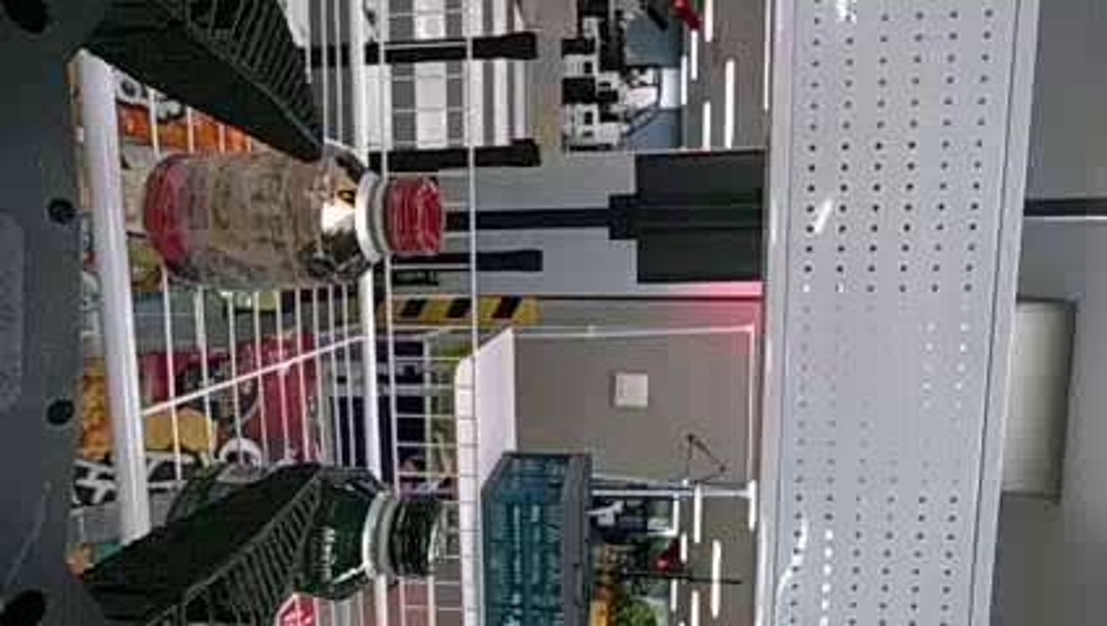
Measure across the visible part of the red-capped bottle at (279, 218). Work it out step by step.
Real size ~ 13.2 cm
Edge pixels: (145, 228), (439, 208)
Size in pixels = sqrt((439 - 145)**2 + (228 - 208)**2) = 295 px
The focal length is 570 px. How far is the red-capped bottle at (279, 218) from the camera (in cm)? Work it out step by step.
Depth = focal length * real size / size in pixels = 570 * 13.2 / 295 = 25.5 cm
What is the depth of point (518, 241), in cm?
224.0
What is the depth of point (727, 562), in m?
5.776
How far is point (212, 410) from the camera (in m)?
0.476
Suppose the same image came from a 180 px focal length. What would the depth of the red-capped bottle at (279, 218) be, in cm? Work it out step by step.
Depth = focal length * real size / size in pixels = 180 * 13.2 / 295 = 8.1 cm
